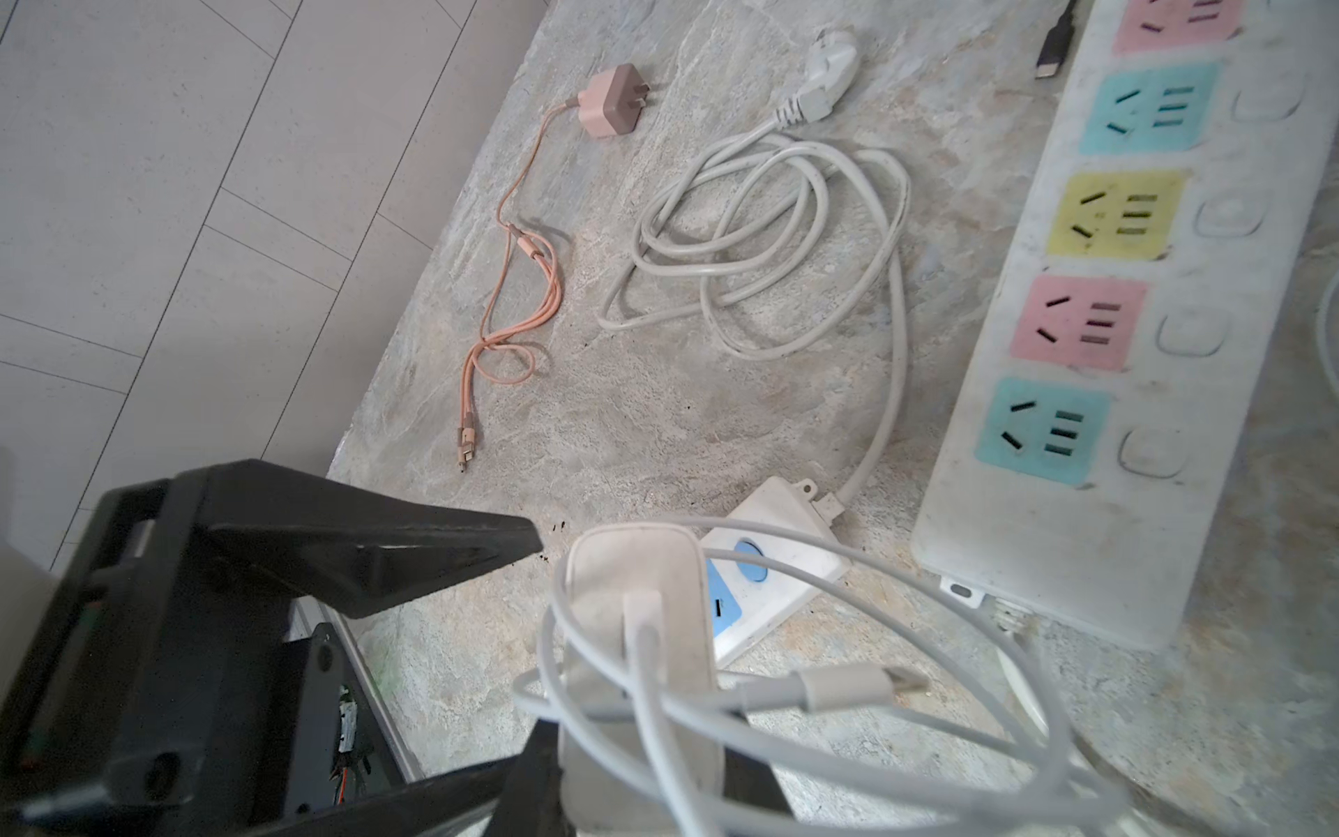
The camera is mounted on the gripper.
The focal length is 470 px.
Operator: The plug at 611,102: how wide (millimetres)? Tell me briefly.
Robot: The width across the plug at 611,102 works out to 59 mm.
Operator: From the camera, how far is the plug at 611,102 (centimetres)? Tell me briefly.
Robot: The z-distance from the camera to the plug at 611,102 is 37.8 cm.
